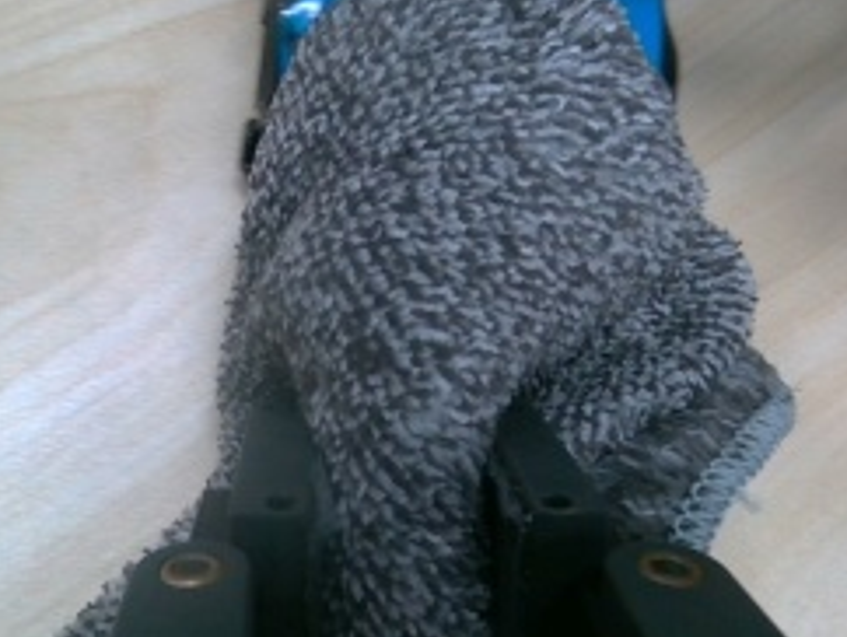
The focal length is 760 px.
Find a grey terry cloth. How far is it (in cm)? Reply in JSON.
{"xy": [488, 260], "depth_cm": 7.5}
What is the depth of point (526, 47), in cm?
8.0
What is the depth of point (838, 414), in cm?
14.6
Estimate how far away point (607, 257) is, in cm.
7.9
